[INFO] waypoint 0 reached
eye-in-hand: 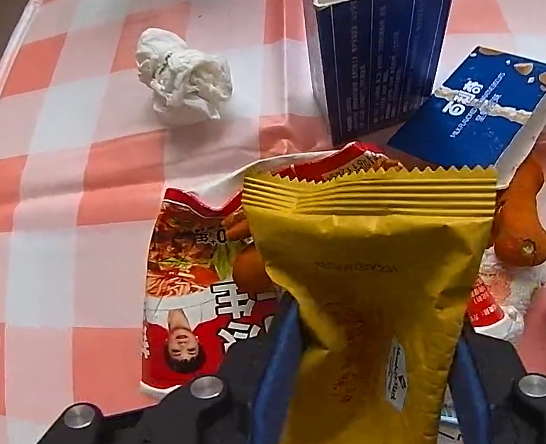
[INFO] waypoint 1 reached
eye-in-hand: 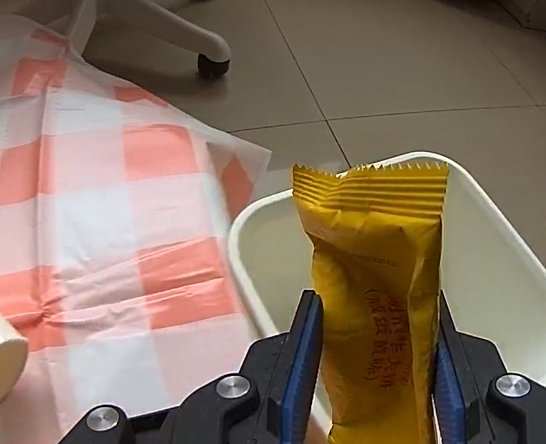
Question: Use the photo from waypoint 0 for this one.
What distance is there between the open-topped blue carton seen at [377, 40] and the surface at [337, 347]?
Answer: About 11.2cm.

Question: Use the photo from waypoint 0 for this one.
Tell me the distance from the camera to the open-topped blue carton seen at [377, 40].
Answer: About 15.3cm.

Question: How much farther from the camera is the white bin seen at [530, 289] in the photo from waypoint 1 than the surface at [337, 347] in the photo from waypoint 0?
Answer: 20.1cm.

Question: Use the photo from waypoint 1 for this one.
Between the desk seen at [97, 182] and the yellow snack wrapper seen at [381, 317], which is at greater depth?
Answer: The desk.

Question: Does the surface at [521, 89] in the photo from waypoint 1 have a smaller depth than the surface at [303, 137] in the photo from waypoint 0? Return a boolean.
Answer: False

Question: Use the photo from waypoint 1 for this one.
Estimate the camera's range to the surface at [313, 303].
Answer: About 11.4cm.

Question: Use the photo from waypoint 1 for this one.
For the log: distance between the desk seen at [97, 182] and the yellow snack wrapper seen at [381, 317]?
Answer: About 25.8cm.

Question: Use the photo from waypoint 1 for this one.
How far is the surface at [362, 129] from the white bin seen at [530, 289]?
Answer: About 50.2cm.

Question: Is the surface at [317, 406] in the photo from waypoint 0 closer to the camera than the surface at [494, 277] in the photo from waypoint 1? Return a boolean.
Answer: True

